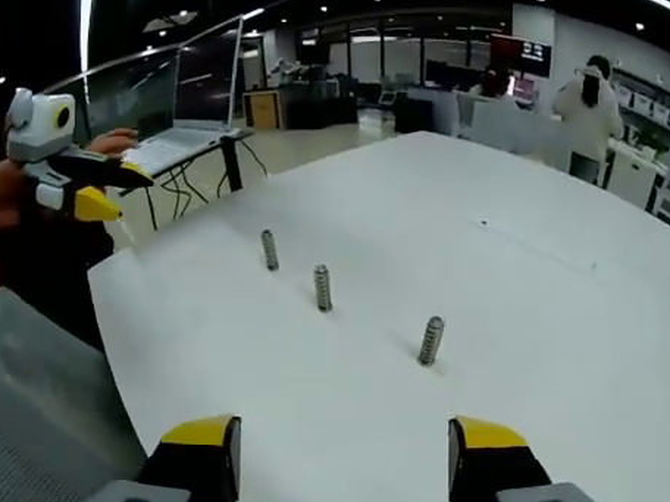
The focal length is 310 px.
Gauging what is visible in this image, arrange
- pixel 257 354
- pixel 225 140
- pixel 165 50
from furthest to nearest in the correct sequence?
pixel 165 50 → pixel 225 140 → pixel 257 354

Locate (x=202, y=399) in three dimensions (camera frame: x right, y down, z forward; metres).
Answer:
(-0.130, 0.141, 0.256)

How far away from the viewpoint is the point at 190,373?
0.928 feet

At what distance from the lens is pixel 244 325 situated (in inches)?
13.42

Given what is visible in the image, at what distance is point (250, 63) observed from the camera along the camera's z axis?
5.167 m

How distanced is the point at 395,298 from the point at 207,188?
307.2 centimetres

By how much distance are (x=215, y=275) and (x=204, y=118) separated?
1.290 ft

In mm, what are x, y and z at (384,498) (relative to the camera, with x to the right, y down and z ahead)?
(37, 183, 176)

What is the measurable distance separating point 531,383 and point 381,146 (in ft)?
2.796

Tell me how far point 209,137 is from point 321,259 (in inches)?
13.92

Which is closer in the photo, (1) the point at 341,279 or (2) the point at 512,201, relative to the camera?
(1) the point at 341,279

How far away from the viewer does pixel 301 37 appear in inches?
204.20

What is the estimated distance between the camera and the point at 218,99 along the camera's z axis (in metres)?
0.550

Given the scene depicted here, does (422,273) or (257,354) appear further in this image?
(422,273)

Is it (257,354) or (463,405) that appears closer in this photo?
(463,405)

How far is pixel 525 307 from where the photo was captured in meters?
0.334

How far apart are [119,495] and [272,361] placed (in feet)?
0.847

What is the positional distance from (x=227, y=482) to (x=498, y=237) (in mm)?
519

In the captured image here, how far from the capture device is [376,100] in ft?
16.991

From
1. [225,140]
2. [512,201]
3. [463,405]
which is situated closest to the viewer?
[463,405]

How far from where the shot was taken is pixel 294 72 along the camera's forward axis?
15.687 feet

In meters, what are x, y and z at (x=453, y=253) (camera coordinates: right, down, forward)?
(0.175, 0.001, 0.439)

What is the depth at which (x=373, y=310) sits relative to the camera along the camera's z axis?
1.148 ft
